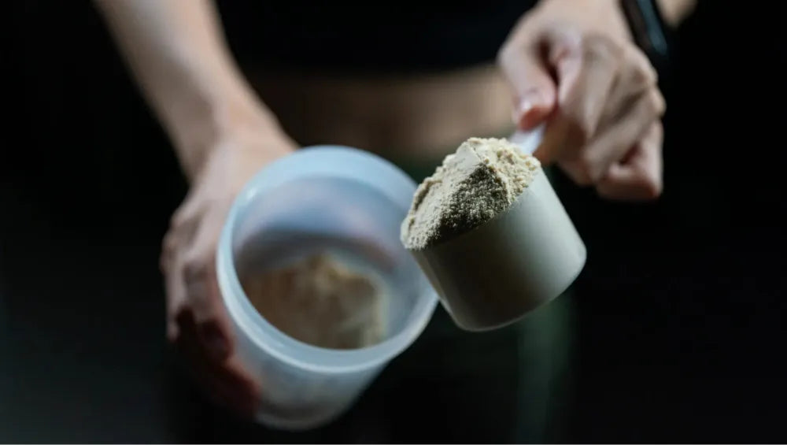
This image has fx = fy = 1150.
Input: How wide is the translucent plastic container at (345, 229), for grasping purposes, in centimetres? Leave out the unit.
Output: 10
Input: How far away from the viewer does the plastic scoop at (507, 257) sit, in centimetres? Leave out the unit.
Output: 41
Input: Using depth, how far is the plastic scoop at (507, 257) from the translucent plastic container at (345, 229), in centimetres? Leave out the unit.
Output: 14
